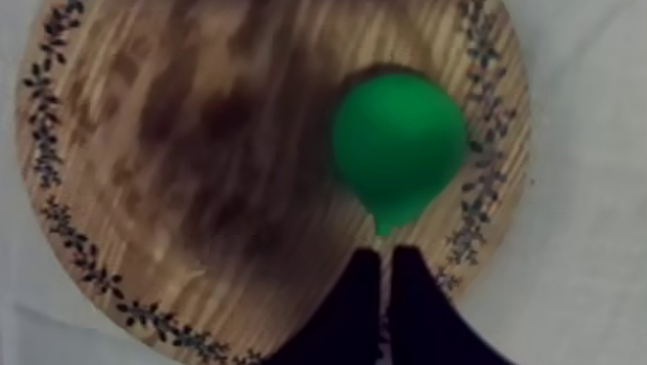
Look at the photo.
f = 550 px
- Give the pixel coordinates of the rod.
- no rod in view
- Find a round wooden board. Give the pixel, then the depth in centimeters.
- x=199, y=88, 29 centimeters
